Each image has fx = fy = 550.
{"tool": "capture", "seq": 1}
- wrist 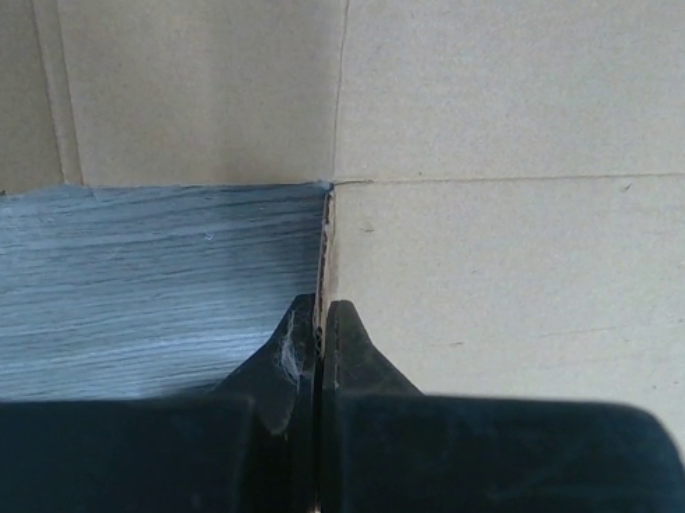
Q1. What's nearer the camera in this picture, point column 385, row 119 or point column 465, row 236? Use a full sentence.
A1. Looking at point column 385, row 119 and point column 465, row 236, the camera sits closer to point column 385, row 119.

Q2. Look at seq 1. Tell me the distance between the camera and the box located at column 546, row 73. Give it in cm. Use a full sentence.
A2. By my estimate, the box located at column 546, row 73 is 14.3 cm from the camera.

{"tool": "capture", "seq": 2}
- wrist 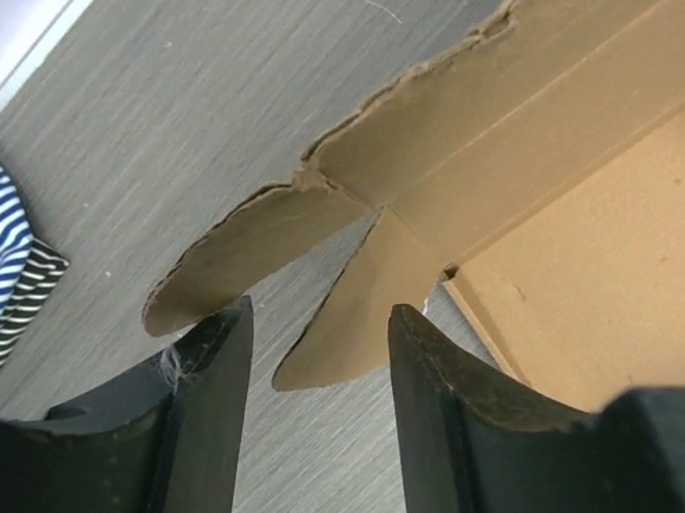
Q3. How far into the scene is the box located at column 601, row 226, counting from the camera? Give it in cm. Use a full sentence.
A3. The camera is separated from the box located at column 601, row 226 by 34.0 cm.

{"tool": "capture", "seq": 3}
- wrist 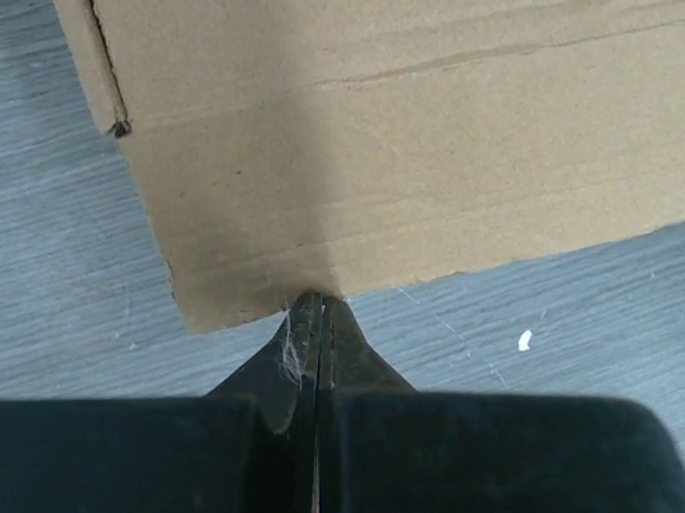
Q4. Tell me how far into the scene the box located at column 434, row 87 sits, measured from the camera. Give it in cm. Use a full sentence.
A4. The depth of the box located at column 434, row 87 is 12.9 cm.

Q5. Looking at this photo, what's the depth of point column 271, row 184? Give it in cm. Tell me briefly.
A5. Point column 271, row 184 is at a depth of 13.2 cm.

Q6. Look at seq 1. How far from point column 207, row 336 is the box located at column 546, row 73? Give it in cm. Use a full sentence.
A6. The segment joining the box located at column 546, row 73 and point column 207, row 336 has a length of 11.8 cm.

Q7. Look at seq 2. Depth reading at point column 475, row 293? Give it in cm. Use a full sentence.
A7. By my estimate, point column 475, row 293 is 35.4 cm from the camera.

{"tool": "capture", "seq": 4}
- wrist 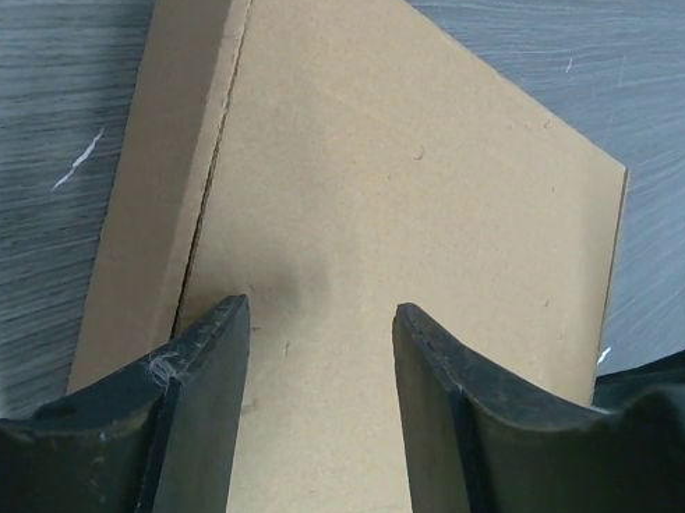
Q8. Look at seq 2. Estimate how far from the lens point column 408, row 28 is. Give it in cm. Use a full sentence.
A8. The camera sees point column 408, row 28 at a depth of 35.6 cm.

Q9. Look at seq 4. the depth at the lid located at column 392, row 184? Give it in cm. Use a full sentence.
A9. The lid located at column 392, row 184 appears at a camera distance of 18.2 cm.

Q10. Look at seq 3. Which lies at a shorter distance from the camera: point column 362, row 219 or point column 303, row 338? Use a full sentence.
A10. Of point column 362, row 219 and point column 303, row 338, nearest the camera position is point column 303, row 338.

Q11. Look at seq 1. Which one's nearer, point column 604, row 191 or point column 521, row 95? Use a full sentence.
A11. Depth-wise, of point column 604, row 191 and point column 521, row 95, the nearer is point column 521, row 95.

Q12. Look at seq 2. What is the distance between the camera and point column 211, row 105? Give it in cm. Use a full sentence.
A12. The estimated depth of point column 211, row 105 from the camera is 38.1 cm.

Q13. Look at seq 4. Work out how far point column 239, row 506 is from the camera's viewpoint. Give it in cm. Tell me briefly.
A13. Point column 239, row 506 sits 15.4 cm from the camera.

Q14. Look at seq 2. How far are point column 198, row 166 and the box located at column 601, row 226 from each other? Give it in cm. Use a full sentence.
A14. As the crow flies, point column 198, row 166 to the box located at column 601, row 226 is 26.9 cm.

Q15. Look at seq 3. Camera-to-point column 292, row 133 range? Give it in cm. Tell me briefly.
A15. The depth of point column 292, row 133 is 12.8 cm.

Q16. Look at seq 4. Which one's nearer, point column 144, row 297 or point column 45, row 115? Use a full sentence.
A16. From the camera's viewpoint, the closer of point column 144, row 297 and point column 45, row 115 is point column 144, row 297.

